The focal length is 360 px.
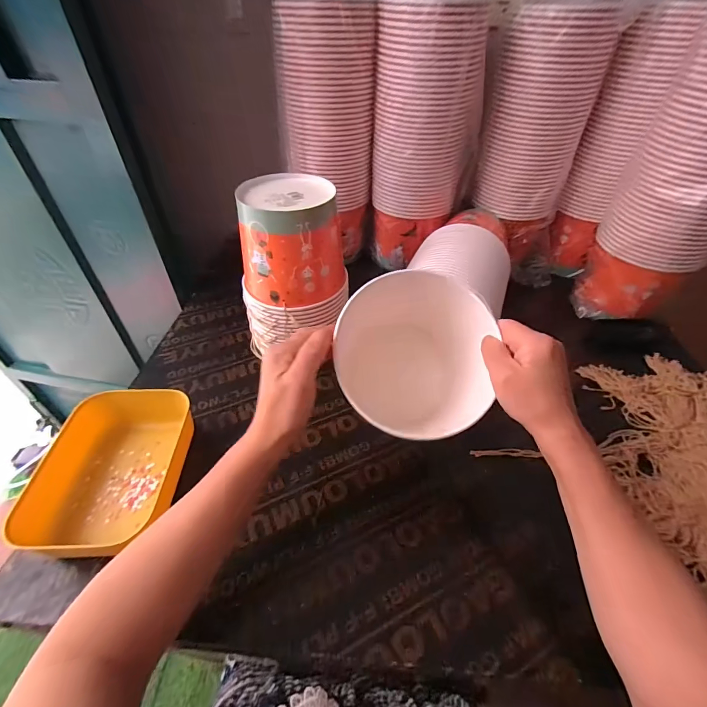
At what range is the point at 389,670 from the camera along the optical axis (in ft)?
1.063

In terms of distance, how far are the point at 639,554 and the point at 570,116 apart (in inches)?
24.15

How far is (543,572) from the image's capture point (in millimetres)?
385

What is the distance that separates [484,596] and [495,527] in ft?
0.247

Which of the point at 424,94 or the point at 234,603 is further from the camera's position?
the point at 424,94

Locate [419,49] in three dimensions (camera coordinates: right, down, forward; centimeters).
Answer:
(9.4, -43.4, 51.7)

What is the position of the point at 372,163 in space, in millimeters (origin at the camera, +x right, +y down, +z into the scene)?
(36, -361, 687)

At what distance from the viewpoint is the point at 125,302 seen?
0.819 meters

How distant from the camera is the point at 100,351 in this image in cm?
95.9

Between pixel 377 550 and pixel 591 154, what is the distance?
73.0cm

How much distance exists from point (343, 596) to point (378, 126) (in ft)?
2.284

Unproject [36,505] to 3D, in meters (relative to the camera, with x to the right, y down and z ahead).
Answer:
(-0.334, 0.160, 0.382)

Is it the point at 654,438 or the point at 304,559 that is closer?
the point at 304,559

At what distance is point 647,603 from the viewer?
0.868 ft

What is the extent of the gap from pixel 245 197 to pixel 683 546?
0.643 m

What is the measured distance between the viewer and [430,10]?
0.484m

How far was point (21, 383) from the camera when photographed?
1142mm

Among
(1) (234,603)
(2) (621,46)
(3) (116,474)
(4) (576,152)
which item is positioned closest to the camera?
(1) (234,603)

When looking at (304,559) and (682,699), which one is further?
(304,559)

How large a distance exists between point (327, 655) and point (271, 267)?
428 mm

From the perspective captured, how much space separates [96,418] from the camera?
446mm

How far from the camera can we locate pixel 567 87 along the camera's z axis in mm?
541

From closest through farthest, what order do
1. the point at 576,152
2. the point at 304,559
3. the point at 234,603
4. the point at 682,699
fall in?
the point at 682,699
the point at 234,603
the point at 304,559
the point at 576,152
